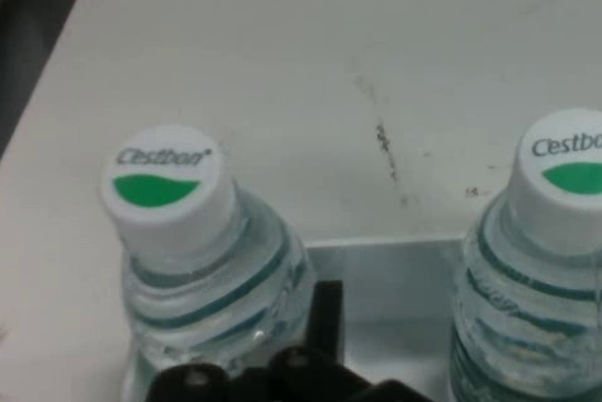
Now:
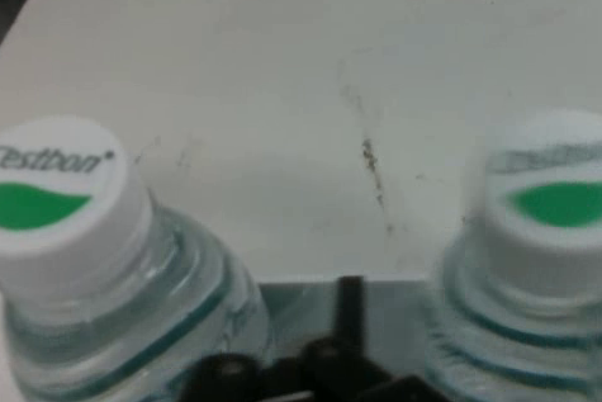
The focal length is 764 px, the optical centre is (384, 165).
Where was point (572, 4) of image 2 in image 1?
out of view
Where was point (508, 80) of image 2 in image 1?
[502, 66]
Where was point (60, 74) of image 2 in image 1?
[107, 76]
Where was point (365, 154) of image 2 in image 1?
[379, 136]
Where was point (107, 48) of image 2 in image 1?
[146, 52]
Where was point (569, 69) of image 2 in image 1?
[556, 53]
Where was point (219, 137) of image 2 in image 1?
[251, 127]
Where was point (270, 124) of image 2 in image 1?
[295, 114]
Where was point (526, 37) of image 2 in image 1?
[517, 26]
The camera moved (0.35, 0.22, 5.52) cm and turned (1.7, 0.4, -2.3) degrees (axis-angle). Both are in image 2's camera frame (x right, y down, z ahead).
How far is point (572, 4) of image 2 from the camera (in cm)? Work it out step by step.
In image 1: out of view, so can't triangulate
Depth by eye ≈ 43.1 cm
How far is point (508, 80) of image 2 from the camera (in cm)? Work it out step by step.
In image 1: (502, 66)
Lens distortion: small
With the camera's turn undone = (502, 66) rotated by (-1.7, -0.4, 2.3) degrees = (500, 94)
Shift in y = 94 - 80 = 14 px
Pixels from centre = 94 - 165 = -71 px
Depth = (focal length · move down - pixels from centre · move ahead) / shift = (764 · 0.22 - (-71) · 5.52) / 14 = (168.08 - (-391.92)) / 14 = 560 / 14 = 40.0 cm
